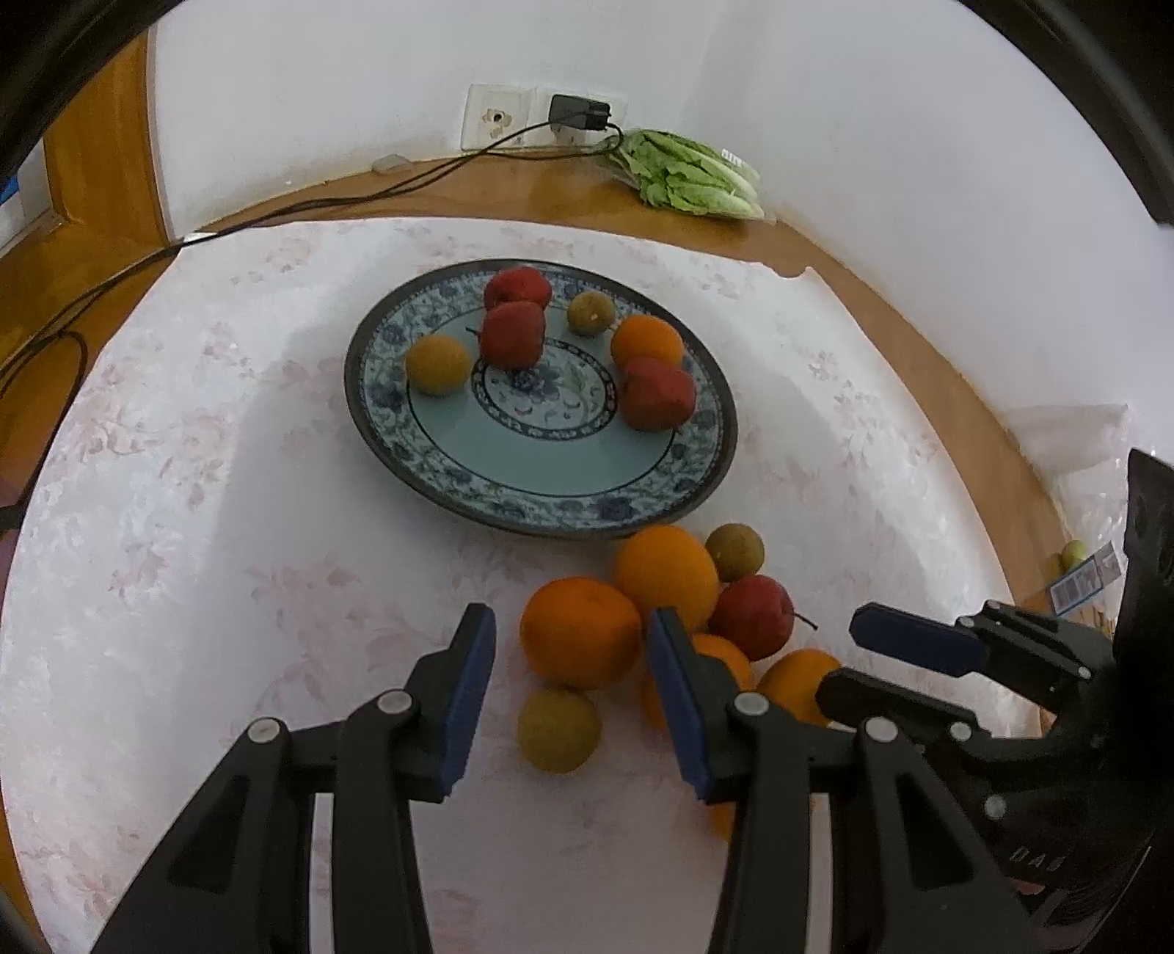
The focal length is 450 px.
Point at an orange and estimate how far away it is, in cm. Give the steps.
Position in the image: (580, 627)
Edges: (580, 577), (580, 688)
Size in pixels = 688 - 577 = 111 px
Physical size ~ 3.2 cm
Distance from the camera = focal length * physical size / size in pixels = 450 * 3.2 / 111 = 13.0 cm
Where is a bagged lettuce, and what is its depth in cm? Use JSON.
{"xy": [679, 173], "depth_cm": 39.7}
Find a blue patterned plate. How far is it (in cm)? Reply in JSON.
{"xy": [532, 452], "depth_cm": 17.7}
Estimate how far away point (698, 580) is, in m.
0.14
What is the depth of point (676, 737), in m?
0.08
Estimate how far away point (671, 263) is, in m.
0.32
